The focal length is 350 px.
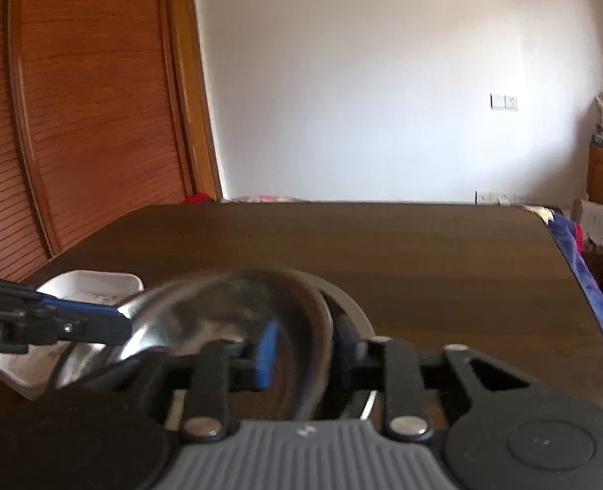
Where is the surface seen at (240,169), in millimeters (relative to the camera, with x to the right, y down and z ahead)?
(-431, -535, 2414)

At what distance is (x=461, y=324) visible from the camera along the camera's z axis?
21.7cm

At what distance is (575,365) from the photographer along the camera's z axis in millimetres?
157

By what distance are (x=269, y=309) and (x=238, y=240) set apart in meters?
0.233

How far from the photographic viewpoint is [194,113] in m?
2.088

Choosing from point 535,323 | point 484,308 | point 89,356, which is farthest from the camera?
point 484,308

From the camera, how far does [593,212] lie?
4.447 feet

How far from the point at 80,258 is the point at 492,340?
0.490 metres

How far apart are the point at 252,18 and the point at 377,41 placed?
0.825 metres

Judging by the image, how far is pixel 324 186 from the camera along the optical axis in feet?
7.340

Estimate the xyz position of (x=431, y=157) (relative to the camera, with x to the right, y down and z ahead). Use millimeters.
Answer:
(758, -511, 1898)

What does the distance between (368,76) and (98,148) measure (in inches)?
59.44

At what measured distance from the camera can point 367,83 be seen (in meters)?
1.853

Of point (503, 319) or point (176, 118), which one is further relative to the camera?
point (176, 118)

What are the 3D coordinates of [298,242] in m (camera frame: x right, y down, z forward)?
(-0.003, -0.003, 0.368)

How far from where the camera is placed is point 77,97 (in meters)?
0.853

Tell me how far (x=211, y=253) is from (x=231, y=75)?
6.984 ft

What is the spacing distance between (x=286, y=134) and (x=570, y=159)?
5.862ft

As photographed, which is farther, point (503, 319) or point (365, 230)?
point (365, 230)

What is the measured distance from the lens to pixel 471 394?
0.209 ft

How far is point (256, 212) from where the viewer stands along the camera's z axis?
1.547 ft

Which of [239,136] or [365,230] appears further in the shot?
[239,136]

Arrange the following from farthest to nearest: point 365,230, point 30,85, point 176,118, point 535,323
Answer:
point 176,118 > point 30,85 > point 365,230 > point 535,323
